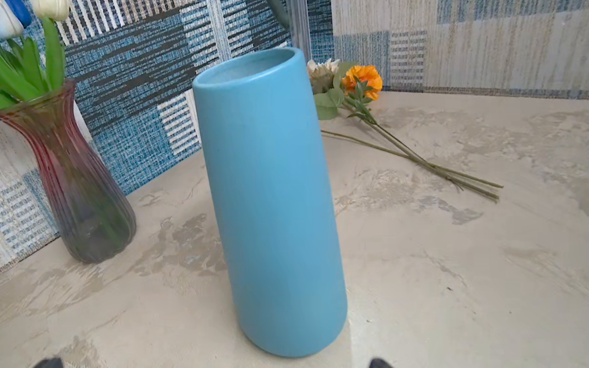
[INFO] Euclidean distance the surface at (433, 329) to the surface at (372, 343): 0.049 meters
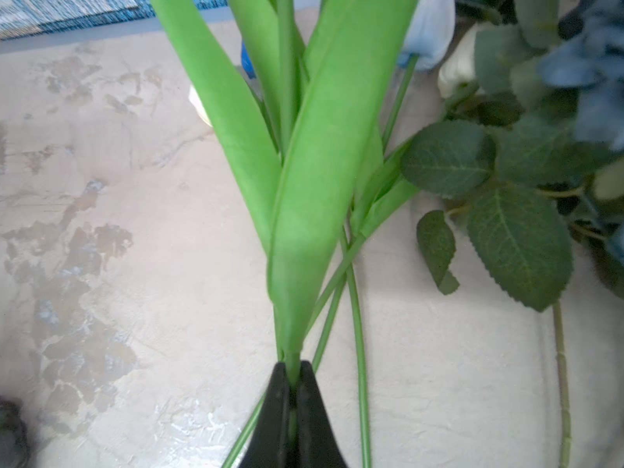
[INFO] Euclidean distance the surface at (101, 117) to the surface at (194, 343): 0.206 meters
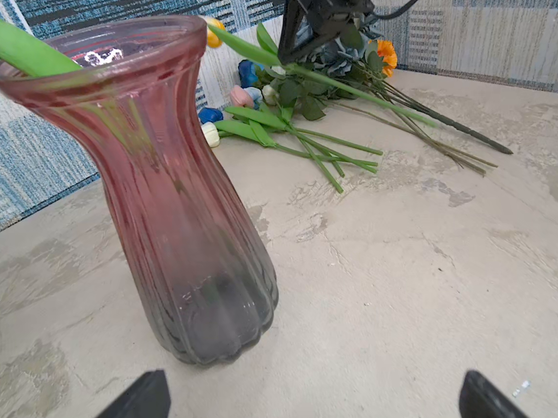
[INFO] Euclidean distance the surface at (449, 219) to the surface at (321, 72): 0.327 meters
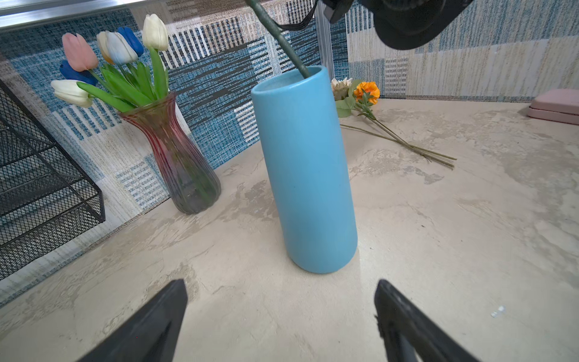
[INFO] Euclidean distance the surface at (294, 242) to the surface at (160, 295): 0.176 meters
